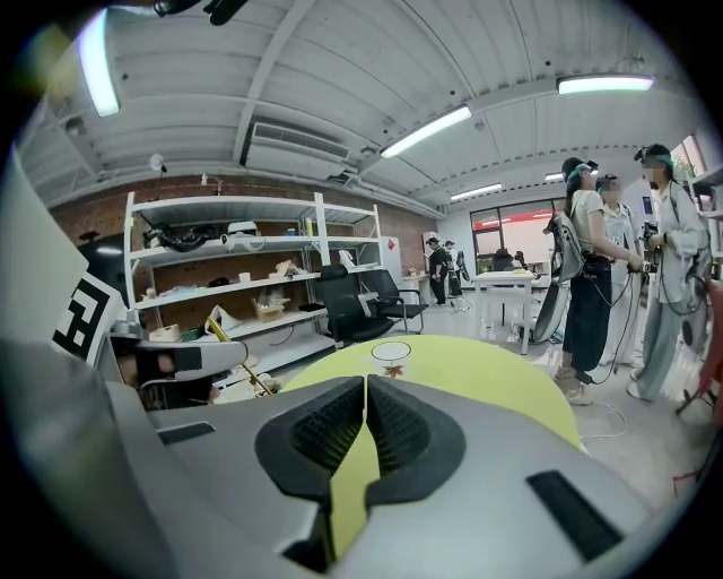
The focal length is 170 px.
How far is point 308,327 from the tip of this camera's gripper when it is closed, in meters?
2.757

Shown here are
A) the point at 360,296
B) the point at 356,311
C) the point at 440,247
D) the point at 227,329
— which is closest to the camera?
the point at 227,329

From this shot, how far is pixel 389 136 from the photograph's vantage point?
2104mm

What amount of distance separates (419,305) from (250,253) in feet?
8.051

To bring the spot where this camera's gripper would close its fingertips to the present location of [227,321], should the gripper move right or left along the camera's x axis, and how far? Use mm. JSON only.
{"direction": "left", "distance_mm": 1389}

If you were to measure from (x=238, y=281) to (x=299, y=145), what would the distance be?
183.4 cm

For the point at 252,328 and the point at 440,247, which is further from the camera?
the point at 440,247

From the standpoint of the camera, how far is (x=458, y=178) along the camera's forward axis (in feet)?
11.150

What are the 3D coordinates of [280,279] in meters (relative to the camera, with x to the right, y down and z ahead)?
(-0.913, -0.123, 1.739)

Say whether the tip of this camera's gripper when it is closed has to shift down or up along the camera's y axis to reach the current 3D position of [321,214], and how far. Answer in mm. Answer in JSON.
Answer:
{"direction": "up", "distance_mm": 1027}

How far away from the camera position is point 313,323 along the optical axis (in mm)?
2715

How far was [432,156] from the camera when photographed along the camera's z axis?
2.675 metres

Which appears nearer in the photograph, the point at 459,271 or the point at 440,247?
the point at 440,247

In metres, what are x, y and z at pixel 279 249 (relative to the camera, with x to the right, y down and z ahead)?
(-1.196, -0.584, 2.213)

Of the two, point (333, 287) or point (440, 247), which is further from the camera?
point (440, 247)

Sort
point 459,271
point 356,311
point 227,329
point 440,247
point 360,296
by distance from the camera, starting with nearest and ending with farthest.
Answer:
point 227,329 < point 356,311 < point 360,296 < point 440,247 < point 459,271

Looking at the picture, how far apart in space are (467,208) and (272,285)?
21.033 feet

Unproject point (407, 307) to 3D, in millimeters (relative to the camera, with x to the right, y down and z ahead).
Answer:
(587, 222, 2372)

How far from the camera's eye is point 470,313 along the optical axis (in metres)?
3.113

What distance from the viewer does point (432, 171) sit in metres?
3.228

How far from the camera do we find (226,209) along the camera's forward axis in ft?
4.910

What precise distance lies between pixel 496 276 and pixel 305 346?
2.470 metres

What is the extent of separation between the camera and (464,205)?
5.237 meters

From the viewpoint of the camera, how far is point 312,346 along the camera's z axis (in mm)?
2159

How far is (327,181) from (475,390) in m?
3.322

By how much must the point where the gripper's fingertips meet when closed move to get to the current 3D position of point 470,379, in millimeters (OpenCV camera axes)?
(266, 165, 252)

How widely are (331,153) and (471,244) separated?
543.6 centimetres
